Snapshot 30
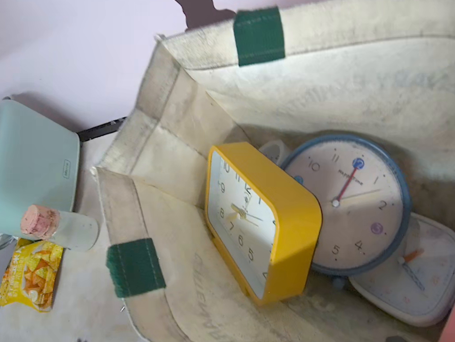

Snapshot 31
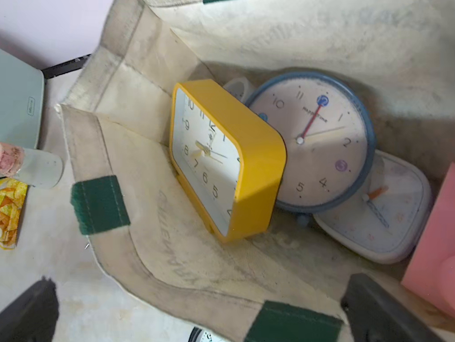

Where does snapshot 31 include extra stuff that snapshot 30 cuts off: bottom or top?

Bottom.

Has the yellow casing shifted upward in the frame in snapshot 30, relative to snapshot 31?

No.

